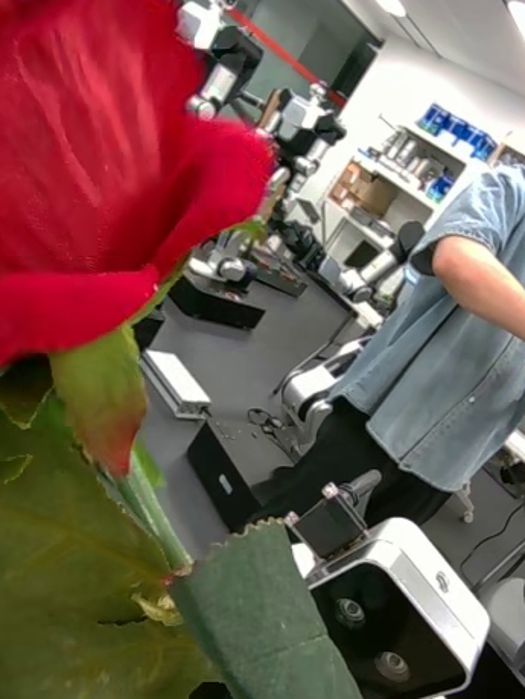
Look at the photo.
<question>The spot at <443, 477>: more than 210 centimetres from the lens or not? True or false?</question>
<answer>False</answer>
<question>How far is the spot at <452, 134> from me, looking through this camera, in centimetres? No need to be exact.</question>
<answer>560</answer>
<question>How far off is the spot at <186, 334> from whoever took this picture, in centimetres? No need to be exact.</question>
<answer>344</answer>
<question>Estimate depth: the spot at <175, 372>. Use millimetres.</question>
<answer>2767</answer>
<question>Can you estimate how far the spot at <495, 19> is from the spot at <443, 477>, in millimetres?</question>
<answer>4789</answer>
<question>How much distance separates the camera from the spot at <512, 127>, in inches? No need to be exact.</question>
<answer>215</answer>
